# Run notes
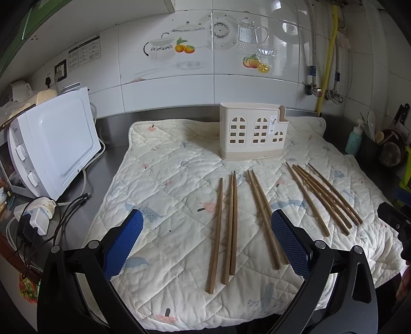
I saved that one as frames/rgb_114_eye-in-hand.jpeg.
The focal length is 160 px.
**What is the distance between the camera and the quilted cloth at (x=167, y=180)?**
~35.4 centimetres

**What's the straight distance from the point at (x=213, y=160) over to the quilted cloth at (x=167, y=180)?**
~13.7 centimetres

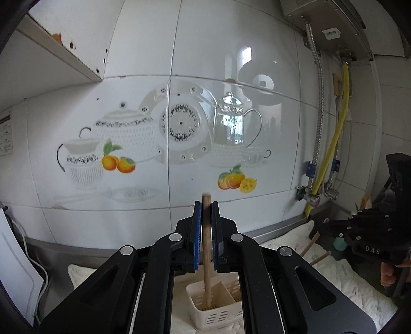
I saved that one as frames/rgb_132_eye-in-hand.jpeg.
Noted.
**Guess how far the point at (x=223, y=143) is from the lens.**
~30.9 centimetres

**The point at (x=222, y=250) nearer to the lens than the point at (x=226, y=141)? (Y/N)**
Y

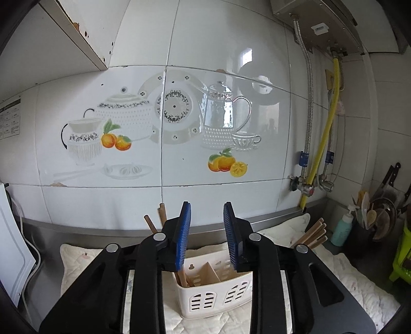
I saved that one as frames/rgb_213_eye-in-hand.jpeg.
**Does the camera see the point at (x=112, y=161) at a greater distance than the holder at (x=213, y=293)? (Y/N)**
Y

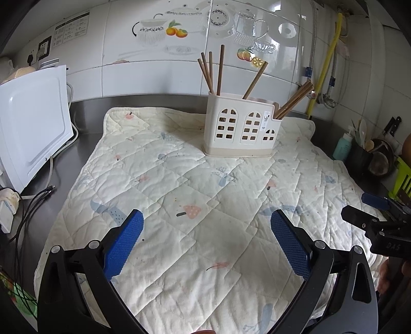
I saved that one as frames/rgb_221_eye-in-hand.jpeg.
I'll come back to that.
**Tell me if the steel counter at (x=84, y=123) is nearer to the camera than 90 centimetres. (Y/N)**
Y

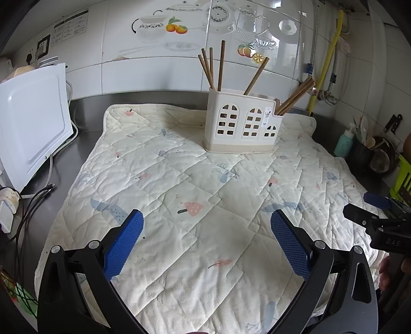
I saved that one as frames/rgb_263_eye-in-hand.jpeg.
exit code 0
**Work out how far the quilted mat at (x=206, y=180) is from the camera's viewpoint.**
~28.8 centimetres

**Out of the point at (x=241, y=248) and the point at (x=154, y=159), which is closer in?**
the point at (x=241, y=248)

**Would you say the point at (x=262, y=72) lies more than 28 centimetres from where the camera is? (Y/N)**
Y

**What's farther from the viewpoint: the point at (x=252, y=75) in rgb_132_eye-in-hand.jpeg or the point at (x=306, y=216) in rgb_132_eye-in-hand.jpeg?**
the point at (x=306, y=216) in rgb_132_eye-in-hand.jpeg

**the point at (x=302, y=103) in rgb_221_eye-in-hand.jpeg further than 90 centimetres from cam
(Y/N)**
N

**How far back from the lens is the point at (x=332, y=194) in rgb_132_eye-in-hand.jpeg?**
~40.9 centimetres

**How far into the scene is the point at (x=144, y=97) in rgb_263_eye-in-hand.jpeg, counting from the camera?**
~42.1 centimetres

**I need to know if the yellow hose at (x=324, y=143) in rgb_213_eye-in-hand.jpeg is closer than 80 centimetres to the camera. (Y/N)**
Y

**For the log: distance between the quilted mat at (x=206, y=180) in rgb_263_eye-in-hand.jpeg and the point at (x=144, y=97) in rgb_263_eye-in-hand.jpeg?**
~32.8 centimetres

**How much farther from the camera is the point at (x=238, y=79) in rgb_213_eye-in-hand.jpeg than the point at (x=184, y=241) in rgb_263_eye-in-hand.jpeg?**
13.5 centimetres

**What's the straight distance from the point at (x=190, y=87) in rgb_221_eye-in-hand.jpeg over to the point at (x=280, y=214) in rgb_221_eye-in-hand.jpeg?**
~46.2 centimetres

